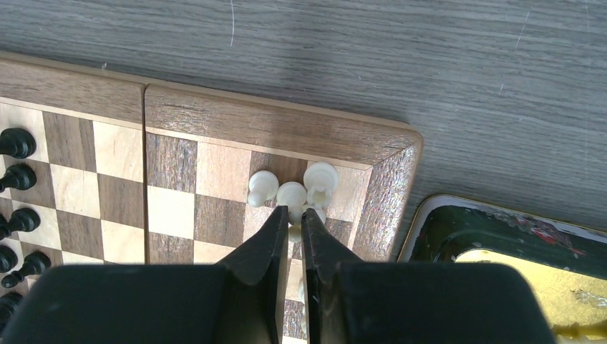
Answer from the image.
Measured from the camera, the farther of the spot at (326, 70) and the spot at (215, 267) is the spot at (326, 70).
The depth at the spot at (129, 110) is 0.161 metres.
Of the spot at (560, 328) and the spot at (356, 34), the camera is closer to the spot at (356, 34).
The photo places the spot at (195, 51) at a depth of 0.172 metres.
